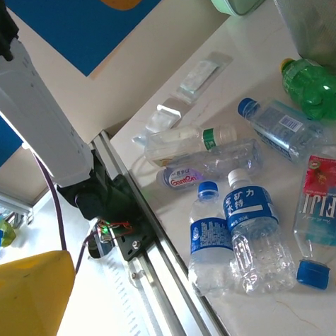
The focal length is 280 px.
**How much left-right adjustment before the fingers are lined up with the red-flowered blue-capped bottle at (323, 202)?**
128 mm right

**How much left-right adjustment before the fingers are lined up with the crumpled green bottle at (316, 88)?**
147 mm right

**I need the approach-axis distance from the fingertips to the red-flowered blue-capped bottle at (323, 202).**
181 mm

**how much further does the gripper need to advance to be level with the crumpled green bottle at (316, 88)**
305 mm

